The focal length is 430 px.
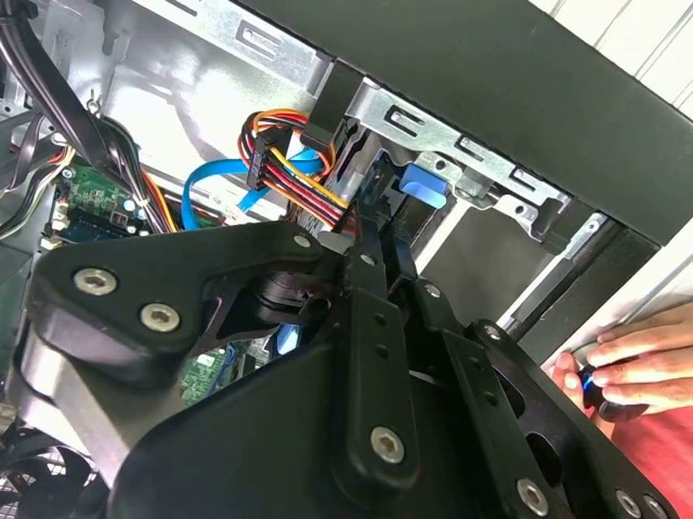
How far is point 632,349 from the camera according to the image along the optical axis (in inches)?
14.72

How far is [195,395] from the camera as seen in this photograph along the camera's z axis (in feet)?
1.327

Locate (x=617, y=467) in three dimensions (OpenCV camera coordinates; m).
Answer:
(0.057, 0.044, 0.089)

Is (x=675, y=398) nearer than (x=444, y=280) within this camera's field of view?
No

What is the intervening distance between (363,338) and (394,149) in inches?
3.38

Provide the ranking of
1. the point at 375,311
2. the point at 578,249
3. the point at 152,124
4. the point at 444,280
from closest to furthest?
the point at 375,311 < the point at 578,249 < the point at 444,280 < the point at 152,124

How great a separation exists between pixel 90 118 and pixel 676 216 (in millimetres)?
224

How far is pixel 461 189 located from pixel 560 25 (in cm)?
5.7

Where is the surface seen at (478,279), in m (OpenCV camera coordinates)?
(0.071, 0.012, 0.229)

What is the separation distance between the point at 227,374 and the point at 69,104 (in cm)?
24.9

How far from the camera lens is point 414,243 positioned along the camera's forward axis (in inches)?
6.70

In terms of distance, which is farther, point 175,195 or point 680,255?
point 680,255

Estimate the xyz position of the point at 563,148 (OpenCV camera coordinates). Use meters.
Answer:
(0.067, -0.033, 0.131)

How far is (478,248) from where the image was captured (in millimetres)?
246

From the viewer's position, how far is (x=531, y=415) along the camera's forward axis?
0.105 m

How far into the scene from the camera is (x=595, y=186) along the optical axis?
0.138 m

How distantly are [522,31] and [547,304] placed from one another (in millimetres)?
99

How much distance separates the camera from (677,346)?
0.369 m

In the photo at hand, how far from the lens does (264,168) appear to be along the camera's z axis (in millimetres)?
159

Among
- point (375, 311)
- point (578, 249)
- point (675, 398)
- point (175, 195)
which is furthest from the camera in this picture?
point (675, 398)

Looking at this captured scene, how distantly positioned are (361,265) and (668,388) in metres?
0.372

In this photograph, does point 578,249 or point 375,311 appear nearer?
point 375,311

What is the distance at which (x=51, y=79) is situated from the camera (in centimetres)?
15.8
